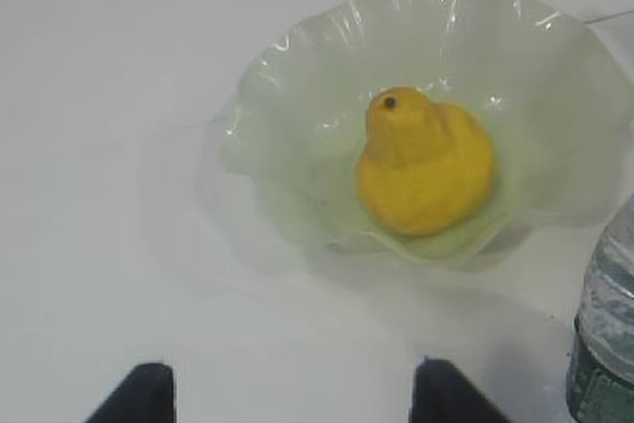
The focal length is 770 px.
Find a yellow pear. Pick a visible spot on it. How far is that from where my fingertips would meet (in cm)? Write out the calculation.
Where the fingertips would meet: pixel (291, 417), depth ≈ 12.0 cm
Yellow pear: pixel (425, 168), depth ≈ 39.1 cm
Forward = object depth − fingertip depth = 39.1 − 12.0 = 27.1 cm
Right of the fingertips ≈ 7.2 cm
Down from the fingertips ≈ -5.4 cm
Straight-line distance = √(forward² + right² + down²) = √(27.1² + 7.2² + (-5.4)²) = 28.6 cm
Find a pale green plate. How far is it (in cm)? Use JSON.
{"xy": [494, 52], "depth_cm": 48.1}
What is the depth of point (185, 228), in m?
0.468
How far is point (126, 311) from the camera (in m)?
0.435
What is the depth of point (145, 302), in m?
0.437
